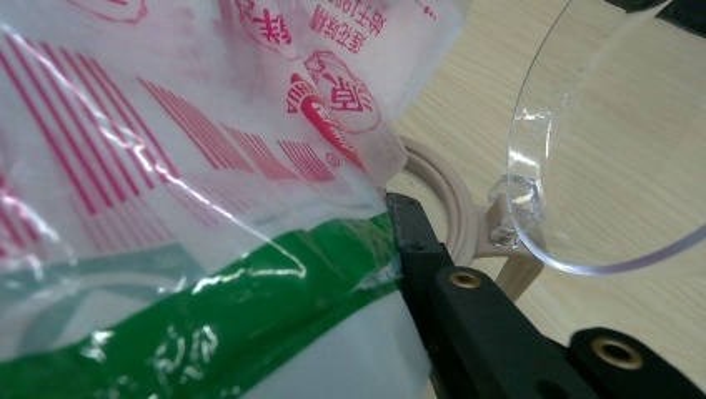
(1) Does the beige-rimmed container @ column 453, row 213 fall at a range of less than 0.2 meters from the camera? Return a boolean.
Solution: True
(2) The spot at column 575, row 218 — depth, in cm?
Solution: ~23.6 centimeters.
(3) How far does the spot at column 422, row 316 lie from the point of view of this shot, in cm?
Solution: ~7.3 centimeters.
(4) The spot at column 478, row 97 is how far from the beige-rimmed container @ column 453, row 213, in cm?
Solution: ~22.4 centimeters.
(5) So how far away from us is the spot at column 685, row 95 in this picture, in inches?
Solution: ~12.4 inches.
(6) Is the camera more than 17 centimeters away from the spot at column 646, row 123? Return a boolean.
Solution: True
